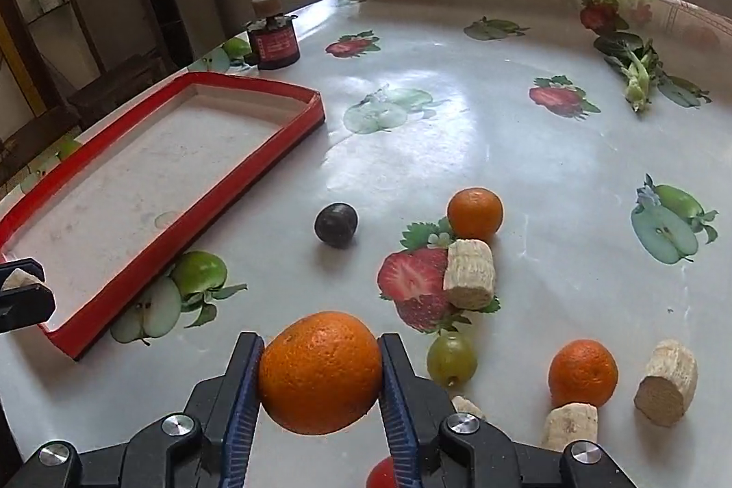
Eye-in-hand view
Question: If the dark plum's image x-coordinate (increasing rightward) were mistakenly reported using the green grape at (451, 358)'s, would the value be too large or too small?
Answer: Too large

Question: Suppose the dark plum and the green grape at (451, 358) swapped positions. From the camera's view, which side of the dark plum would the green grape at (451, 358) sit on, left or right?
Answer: Left

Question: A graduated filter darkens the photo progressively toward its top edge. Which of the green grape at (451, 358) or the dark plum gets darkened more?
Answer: The dark plum

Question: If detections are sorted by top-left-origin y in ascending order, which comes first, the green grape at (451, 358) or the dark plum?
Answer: The dark plum

